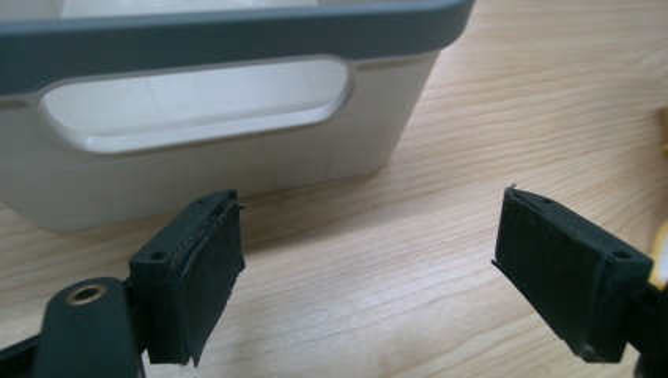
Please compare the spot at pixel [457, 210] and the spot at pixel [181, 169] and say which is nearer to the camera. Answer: The spot at pixel [181, 169].
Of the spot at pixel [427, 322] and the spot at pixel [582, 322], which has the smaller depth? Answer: The spot at pixel [582, 322].
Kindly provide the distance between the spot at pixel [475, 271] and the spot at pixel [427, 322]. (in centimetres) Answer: About 3.4 cm.
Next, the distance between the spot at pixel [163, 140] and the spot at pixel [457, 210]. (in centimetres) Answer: About 13.3 cm.
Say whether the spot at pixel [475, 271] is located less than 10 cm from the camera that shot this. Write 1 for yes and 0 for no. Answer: 0
